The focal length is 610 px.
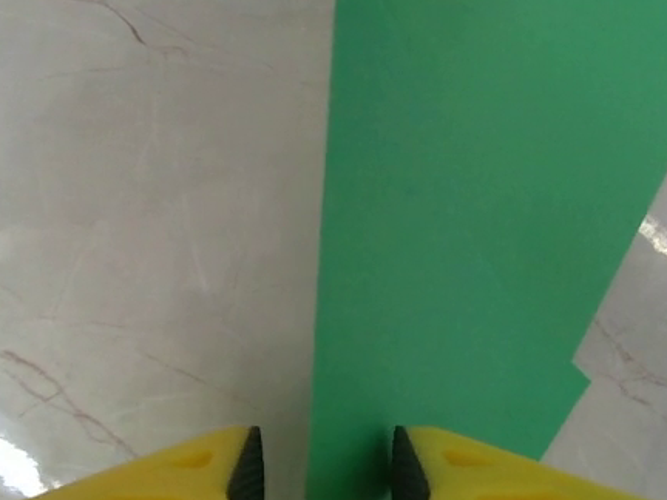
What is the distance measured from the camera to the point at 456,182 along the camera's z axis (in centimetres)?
12.3

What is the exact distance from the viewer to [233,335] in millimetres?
118

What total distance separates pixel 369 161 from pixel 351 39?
26 millimetres

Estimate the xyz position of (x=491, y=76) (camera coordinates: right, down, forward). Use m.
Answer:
(0.033, -0.036, 0.126)

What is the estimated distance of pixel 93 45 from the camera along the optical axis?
0.12 m

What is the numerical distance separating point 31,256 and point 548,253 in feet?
0.34

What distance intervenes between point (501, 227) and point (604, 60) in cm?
4.4

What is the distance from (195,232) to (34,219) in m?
0.03

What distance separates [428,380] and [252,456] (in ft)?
0.14

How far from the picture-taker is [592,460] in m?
0.12

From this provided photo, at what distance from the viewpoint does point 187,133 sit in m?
0.12

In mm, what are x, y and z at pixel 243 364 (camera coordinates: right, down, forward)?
(-17, 22, 117)

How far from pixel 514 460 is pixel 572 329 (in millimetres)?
55

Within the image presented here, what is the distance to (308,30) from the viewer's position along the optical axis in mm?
126

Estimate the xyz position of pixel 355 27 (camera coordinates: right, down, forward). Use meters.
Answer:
(0.005, -0.047, 0.125)

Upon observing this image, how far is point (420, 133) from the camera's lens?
0.404ft

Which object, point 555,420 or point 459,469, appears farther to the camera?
point 555,420

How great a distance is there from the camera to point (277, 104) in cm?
12.3

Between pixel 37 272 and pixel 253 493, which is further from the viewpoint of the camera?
pixel 37 272

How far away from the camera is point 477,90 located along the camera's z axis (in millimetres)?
125

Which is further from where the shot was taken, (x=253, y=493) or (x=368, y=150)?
(x=368, y=150)
